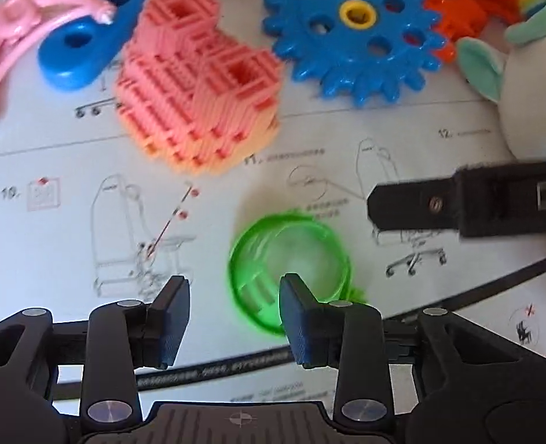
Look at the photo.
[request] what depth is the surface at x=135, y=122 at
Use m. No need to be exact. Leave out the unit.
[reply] 0.21
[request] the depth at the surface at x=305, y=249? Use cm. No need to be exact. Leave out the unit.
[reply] 22
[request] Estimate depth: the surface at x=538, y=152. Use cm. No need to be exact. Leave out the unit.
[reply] 24
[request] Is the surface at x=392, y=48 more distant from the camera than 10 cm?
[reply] yes
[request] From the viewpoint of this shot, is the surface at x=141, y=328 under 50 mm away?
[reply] no
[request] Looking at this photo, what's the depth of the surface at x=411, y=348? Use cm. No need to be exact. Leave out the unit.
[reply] 9
